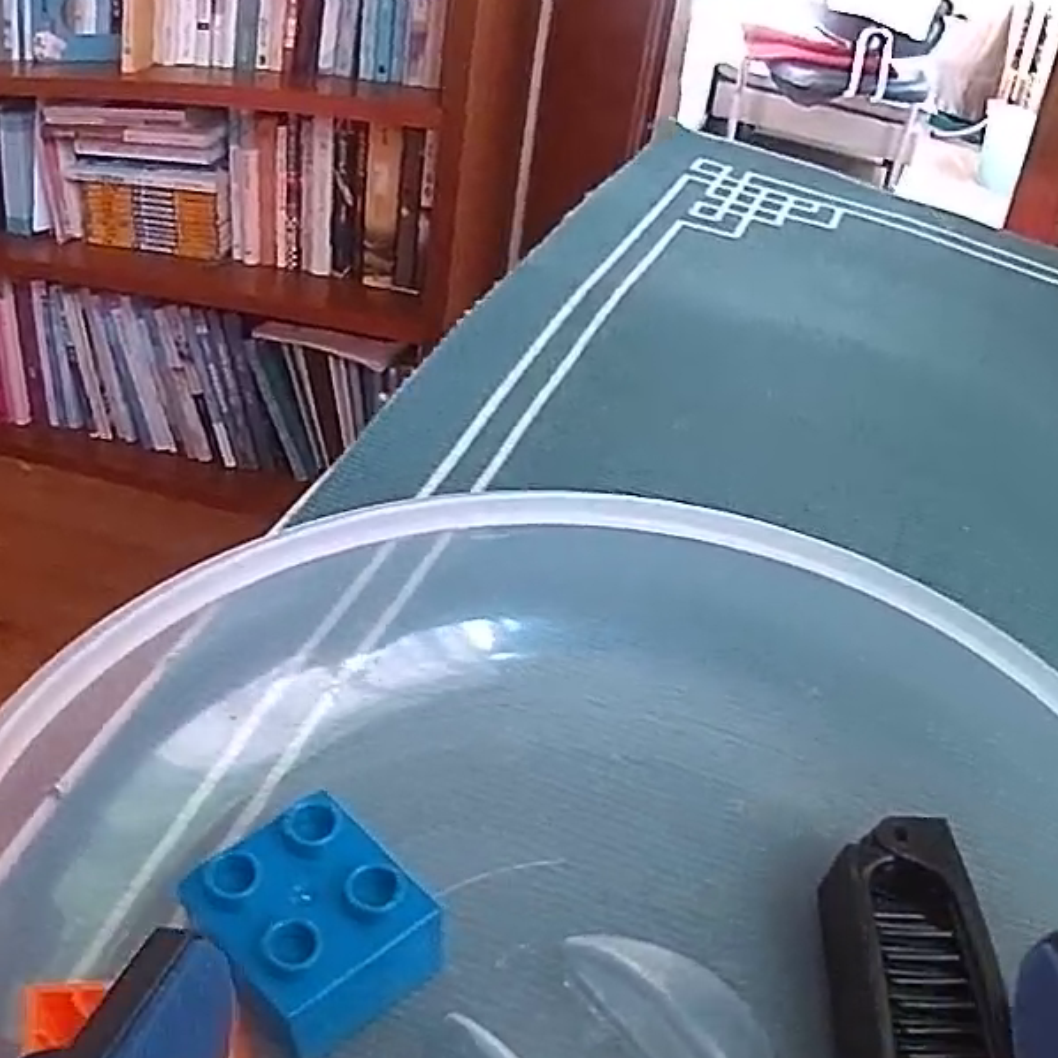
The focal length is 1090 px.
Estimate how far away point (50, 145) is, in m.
1.15
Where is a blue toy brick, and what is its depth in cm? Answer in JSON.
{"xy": [321, 924], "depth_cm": 15.6}
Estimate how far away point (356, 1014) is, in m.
0.16
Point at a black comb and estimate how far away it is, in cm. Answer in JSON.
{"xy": [920, 1012], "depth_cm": 16.5}
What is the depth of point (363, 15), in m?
1.00
